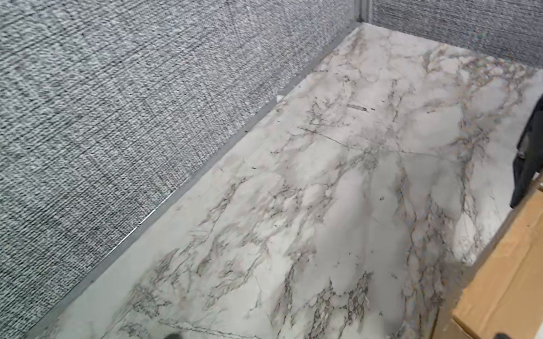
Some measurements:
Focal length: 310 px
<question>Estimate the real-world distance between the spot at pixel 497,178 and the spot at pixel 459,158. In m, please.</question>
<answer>about 0.062 metres</answer>
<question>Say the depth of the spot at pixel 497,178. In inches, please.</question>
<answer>about 16.3 inches</answer>
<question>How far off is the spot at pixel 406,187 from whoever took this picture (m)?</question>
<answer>about 0.440 metres</answer>
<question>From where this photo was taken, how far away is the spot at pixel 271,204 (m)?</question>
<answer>about 0.472 metres</answer>
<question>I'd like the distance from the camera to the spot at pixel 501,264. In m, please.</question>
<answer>about 0.177 metres</answer>
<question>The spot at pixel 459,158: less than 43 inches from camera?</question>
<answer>yes</answer>
